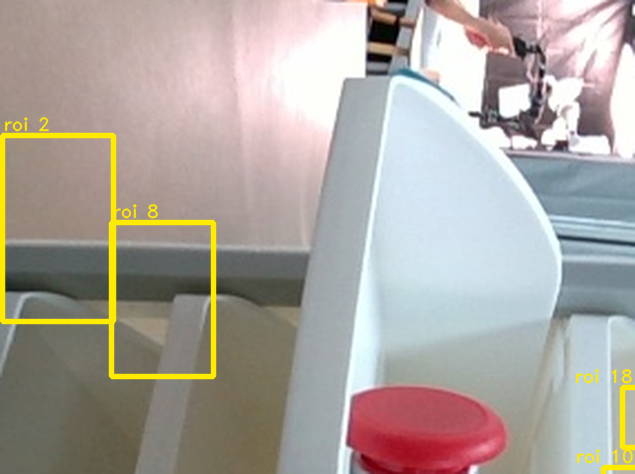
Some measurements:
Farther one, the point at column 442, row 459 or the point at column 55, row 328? the point at column 55, row 328
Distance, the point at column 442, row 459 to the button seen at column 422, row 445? 0.5cm
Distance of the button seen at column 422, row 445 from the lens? 18.8cm
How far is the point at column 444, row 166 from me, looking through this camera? 23.6cm
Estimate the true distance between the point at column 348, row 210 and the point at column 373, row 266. 7.1cm
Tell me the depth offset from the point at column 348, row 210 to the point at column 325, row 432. -2.6cm
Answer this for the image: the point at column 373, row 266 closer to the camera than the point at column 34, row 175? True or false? true
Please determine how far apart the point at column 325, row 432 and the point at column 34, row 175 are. 24.8cm
